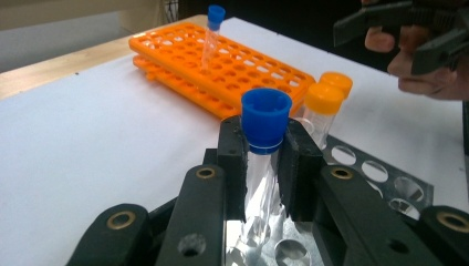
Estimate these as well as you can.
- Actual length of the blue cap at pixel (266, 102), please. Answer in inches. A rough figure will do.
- 1 inch
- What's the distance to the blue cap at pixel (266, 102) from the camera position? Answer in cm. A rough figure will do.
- 9 centimetres
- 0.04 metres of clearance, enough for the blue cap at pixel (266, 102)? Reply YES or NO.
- YES
